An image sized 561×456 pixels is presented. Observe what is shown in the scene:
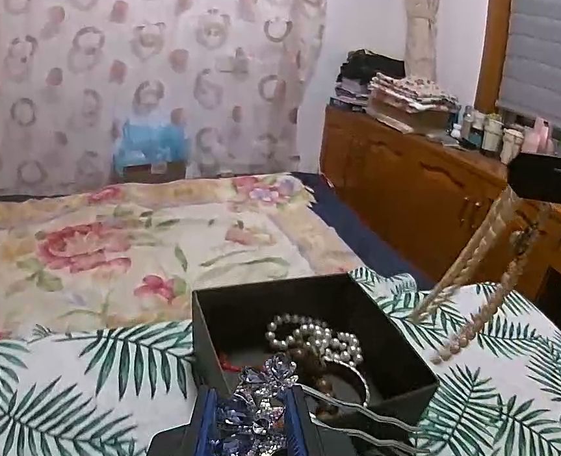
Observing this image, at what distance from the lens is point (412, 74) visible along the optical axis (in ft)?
6.47

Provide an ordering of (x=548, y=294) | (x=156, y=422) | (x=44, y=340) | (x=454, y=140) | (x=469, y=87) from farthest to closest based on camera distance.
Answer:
(x=469, y=87) > (x=454, y=140) > (x=548, y=294) > (x=44, y=340) > (x=156, y=422)

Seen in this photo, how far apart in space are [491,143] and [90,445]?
1.87 m

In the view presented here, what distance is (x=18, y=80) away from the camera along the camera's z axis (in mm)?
1526

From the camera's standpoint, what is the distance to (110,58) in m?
1.71

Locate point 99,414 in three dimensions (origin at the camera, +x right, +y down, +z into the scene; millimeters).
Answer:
(-121, 121, 227)

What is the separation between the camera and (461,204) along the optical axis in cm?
144.8

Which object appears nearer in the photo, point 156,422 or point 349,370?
point 156,422

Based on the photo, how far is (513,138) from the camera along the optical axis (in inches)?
57.85

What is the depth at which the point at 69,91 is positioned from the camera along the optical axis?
167.6cm

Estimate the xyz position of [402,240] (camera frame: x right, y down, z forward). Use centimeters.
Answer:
(55.9, 4.3, 178.7)

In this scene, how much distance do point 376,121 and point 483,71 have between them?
62.8 centimetres

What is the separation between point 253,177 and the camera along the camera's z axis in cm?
152.0

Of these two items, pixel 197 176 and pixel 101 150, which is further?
pixel 197 176

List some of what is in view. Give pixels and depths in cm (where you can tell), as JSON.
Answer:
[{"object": "black box", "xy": [304, 337], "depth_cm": 30.1}, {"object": "pearl necklace", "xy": [476, 254]}, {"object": "blue crystal hairpin", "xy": [262, 441], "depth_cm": 10.7}]

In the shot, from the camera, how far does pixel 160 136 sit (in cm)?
192.3

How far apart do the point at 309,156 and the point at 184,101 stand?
802mm

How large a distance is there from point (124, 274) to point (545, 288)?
129.4 centimetres
